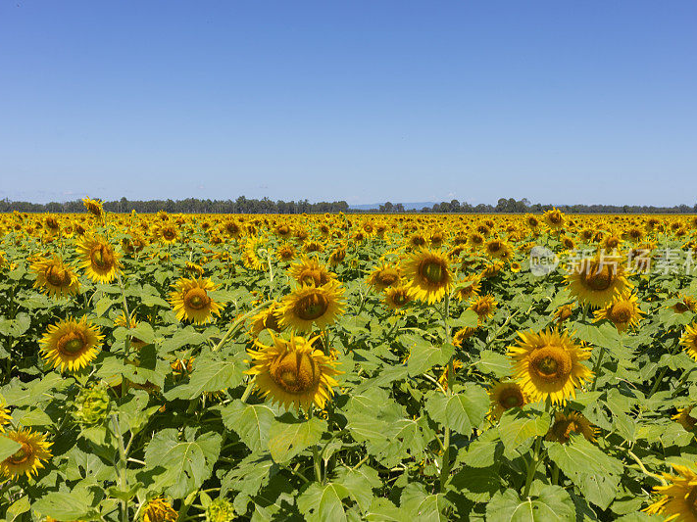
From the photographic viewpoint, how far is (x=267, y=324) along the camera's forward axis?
2.93 metres

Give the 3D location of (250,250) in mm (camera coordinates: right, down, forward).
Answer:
(-1475, -160, 6243)

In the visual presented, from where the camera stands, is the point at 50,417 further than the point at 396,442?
Yes

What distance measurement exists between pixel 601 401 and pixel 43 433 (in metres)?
3.90

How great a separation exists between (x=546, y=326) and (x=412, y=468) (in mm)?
1526

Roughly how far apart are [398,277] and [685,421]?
2927 millimetres

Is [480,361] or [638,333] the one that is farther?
[638,333]

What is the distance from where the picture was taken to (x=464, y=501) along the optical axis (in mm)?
2481

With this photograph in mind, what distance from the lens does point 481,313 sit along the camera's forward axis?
256 inches

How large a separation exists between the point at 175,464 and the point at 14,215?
707 inches

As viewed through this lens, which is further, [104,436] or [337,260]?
[337,260]

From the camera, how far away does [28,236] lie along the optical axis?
12885 mm

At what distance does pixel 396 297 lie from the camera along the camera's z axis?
15.6ft

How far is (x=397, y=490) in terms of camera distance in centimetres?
297

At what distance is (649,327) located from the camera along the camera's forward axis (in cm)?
575

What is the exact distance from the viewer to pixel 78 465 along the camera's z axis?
2715mm

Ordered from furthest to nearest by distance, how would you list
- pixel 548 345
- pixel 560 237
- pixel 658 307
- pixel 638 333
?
pixel 560 237
pixel 658 307
pixel 638 333
pixel 548 345

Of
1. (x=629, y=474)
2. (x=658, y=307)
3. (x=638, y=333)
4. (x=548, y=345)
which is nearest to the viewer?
(x=548, y=345)

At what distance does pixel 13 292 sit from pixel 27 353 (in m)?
1.06

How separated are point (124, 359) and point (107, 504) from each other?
1362 millimetres

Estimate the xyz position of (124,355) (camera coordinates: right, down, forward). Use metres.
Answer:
(-1.69, 0.72, 3.13)

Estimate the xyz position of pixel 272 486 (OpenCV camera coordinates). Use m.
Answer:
(-0.47, 1.38, 2.52)

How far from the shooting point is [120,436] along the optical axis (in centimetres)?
184
